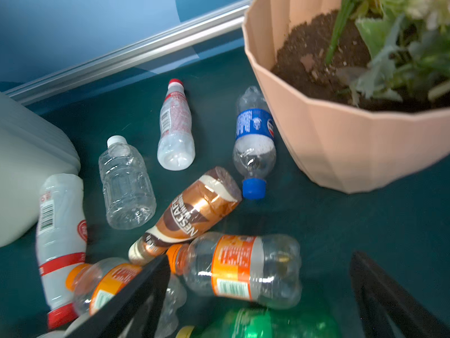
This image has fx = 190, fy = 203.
[request] To put a marker next to the white red-banded plastic bottle at pixel column 175, row 144 on the side farthest from the green bottle at pixel column 247, row 323, should it go on the right or left of the white red-banded plastic bottle at pixel column 175, row 144 in the photo?
1) left
2) right
[reply] 1) left
[request] If the green bottle at pixel column 247, row 323 and the white red-banded plastic bottle at pixel column 175, row 144 traded places, would the green bottle at pixel column 247, row 323 end up to the left or right of the white red-banded plastic bottle at pixel column 175, row 144?
1) right
2) left
[reply] 2) left
[request] Pulled directly away from the camera, would the green bottle at pixel column 247, row 323 lead the way ahead of the white red-banded plastic bottle at pixel column 175, row 144?
1) yes
2) no
[reply] 2) no
[request] Sorting objects by depth in ascending order, with depth measured from the camera, which comes last, the white red-banded plastic bottle at pixel column 175, row 144 or the green bottle at pixel column 247, row 323?
1) the white red-banded plastic bottle
2) the green bottle
[reply] 1) the white red-banded plastic bottle
